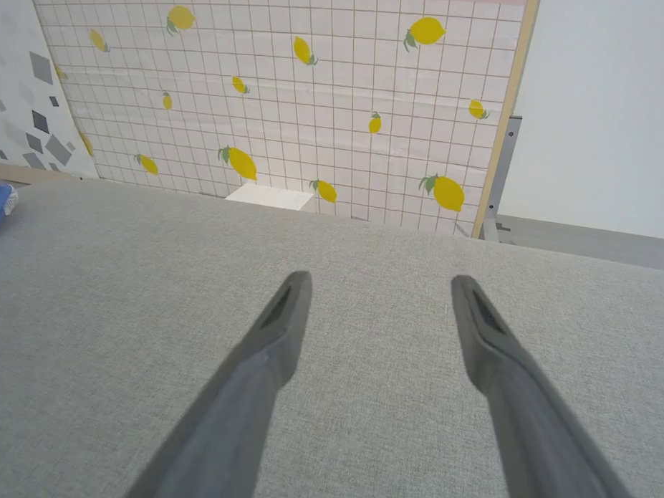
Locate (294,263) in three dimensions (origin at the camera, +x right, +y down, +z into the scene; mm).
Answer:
(-37, 15, 363)

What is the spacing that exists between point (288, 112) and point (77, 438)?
0.83 metres

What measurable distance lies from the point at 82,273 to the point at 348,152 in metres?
0.68

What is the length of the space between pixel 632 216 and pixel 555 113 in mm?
377

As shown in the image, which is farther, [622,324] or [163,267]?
[163,267]

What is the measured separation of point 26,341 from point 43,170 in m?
1.38

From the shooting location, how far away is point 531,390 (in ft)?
0.22

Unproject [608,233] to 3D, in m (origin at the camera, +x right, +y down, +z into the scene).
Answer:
(0.807, -0.046, 0.948)

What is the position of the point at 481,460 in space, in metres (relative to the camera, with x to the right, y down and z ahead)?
(0.088, 0.125, 0.198)

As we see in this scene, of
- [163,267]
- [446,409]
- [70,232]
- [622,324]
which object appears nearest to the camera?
[446,409]

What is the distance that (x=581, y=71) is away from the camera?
0.78m

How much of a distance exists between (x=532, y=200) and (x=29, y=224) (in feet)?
3.57

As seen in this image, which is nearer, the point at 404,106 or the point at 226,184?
the point at 404,106

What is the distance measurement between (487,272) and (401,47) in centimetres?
60.3

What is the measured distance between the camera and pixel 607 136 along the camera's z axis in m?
0.83

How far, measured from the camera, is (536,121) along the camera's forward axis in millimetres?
867

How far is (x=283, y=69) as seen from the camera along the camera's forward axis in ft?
2.82

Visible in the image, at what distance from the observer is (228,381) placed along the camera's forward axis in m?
0.07

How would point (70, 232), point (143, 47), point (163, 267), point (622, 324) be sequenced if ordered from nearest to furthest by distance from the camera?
point (622, 324) → point (163, 267) → point (70, 232) → point (143, 47)

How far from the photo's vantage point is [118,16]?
924 millimetres

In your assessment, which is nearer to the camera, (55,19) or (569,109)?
(569,109)

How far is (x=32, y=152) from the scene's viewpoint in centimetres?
131.1

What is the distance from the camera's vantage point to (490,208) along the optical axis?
1.00 meters
